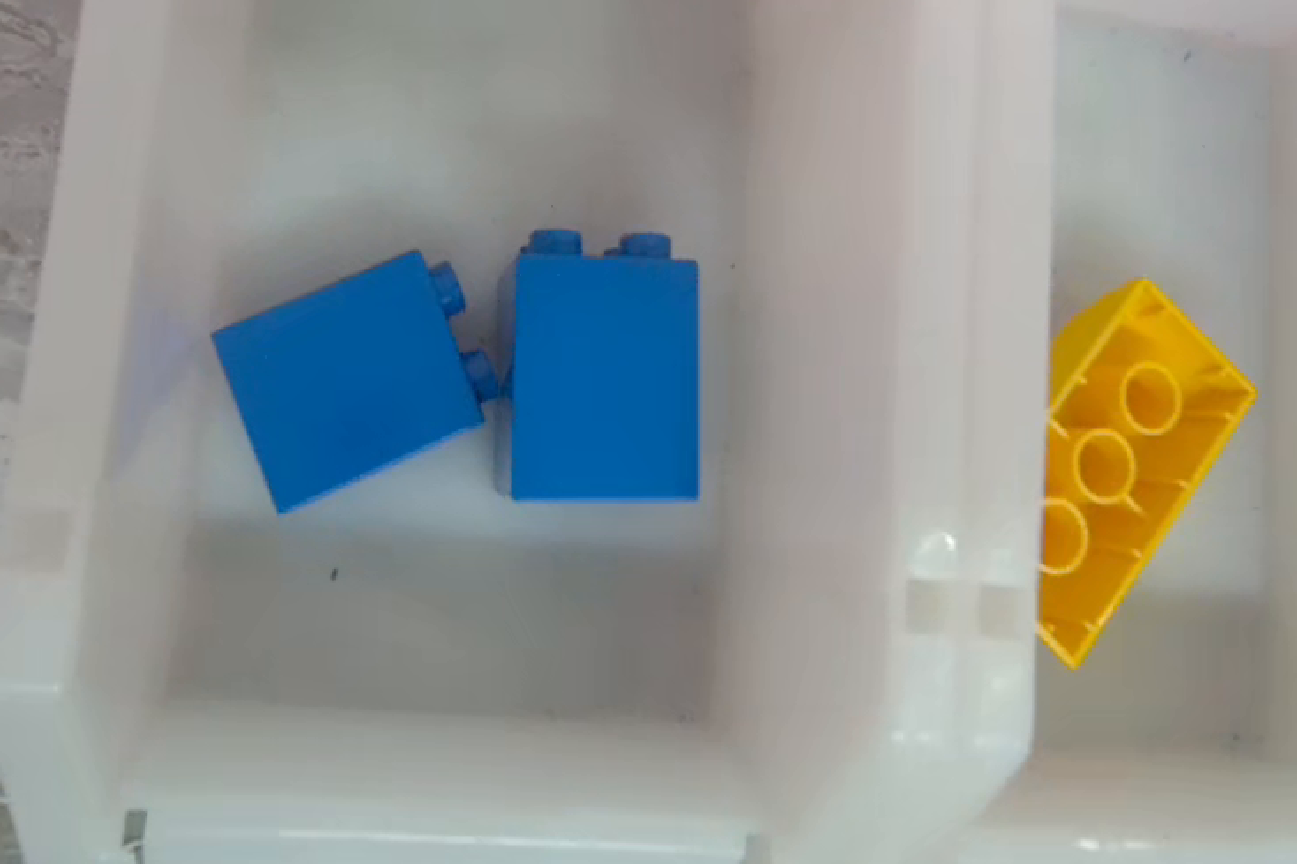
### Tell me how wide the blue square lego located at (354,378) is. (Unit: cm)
3.8

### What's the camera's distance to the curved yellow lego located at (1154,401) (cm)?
23.2

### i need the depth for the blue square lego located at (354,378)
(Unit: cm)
20.7

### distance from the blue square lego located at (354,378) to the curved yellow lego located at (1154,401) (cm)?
15.3

